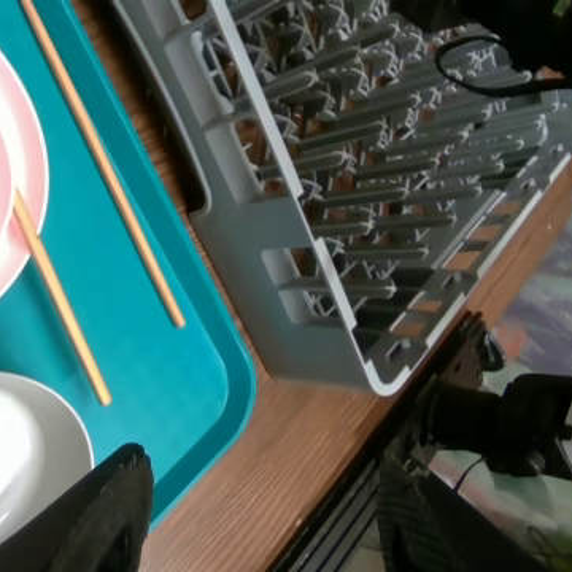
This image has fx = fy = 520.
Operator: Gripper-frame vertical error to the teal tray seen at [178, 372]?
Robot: down 0.142 metres
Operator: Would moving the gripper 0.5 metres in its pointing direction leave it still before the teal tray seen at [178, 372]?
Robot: no
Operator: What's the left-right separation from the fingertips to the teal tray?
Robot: left 0.062 metres
